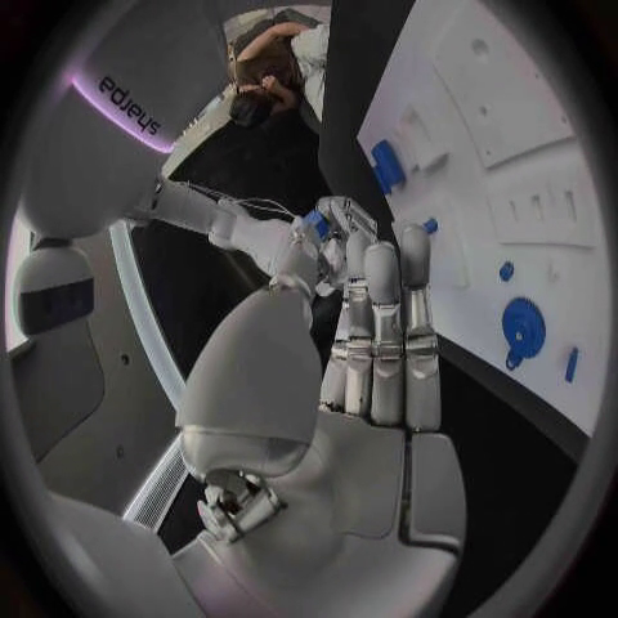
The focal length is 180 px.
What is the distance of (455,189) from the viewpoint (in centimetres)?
14.3

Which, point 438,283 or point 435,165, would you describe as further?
point 438,283

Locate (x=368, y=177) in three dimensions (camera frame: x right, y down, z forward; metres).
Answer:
(0.120, -0.225, 0.320)

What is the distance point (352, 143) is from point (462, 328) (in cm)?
36.4

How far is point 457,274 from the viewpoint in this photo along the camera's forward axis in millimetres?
190

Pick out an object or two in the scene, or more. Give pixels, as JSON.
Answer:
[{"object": "board", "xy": [452, 116]}]

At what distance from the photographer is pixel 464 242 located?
0.160 metres

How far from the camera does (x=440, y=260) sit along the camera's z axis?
21.1 centimetres

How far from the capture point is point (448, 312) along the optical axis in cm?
24.8

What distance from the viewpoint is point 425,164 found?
15.0 centimetres

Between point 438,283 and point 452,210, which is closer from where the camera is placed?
point 452,210

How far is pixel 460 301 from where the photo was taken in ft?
0.689

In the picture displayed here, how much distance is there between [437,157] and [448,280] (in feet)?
0.463

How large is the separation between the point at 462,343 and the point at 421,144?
25.6 cm

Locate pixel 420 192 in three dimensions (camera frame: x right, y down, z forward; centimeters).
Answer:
(15.4, -13.3, 20.0)

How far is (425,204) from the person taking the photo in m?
0.199

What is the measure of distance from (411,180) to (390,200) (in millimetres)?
75
